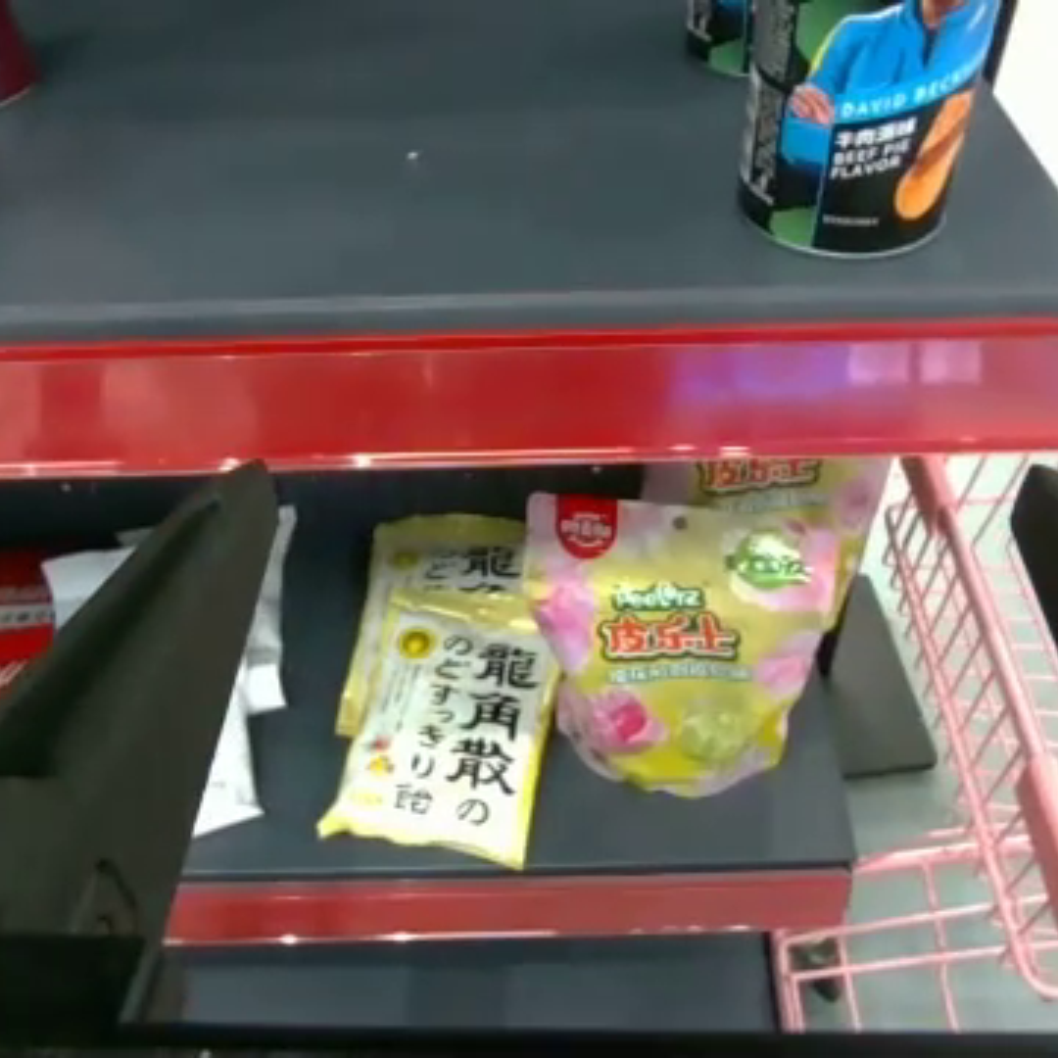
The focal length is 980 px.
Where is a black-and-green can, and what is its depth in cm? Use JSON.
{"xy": [868, 69], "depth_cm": 25.6}
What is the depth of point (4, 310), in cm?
29.9
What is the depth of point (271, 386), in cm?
28.9
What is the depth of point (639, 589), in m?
0.542
